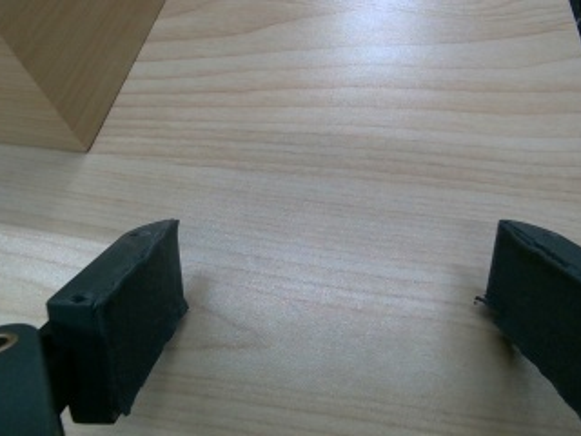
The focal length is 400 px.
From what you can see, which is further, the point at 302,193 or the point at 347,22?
the point at 347,22

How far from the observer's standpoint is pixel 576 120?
0.13 meters

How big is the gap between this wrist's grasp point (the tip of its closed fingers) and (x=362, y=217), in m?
0.01

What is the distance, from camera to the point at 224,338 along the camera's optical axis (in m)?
0.10

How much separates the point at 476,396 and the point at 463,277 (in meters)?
0.03

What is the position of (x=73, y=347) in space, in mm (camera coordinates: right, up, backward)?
(-33, -20, -61)

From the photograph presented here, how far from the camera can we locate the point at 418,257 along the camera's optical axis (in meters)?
0.11

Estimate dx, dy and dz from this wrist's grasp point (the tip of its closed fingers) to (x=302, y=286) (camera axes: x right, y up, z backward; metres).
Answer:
(-0.009, -0.011, 0.008)

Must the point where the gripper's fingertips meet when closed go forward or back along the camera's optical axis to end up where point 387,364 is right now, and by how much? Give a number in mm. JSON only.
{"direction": "back", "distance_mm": 18}

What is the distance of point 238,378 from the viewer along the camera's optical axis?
0.09m

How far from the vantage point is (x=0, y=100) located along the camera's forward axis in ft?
0.36

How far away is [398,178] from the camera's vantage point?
0.390 ft

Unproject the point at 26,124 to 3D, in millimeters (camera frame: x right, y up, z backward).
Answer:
(-78, 28, -119)

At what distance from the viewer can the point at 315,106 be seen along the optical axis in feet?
0.44

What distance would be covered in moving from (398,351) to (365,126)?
0.235ft

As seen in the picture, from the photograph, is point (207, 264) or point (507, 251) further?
point (207, 264)

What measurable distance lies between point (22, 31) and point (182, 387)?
0.306 feet

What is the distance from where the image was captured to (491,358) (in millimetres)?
93

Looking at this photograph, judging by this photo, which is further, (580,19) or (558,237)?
(580,19)

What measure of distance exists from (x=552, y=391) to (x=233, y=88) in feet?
0.42

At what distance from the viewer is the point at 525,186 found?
4.58 inches

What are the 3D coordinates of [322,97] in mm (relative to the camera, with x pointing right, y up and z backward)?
(11, 42, -136)

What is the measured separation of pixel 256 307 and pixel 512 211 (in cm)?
7.8

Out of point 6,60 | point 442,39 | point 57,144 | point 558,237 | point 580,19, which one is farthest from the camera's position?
point 580,19

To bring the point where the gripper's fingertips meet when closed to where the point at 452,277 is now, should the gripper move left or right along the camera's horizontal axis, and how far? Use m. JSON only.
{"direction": "right", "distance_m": 0.031}

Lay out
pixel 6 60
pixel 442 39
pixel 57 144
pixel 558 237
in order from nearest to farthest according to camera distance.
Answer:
pixel 558 237 → pixel 6 60 → pixel 57 144 → pixel 442 39
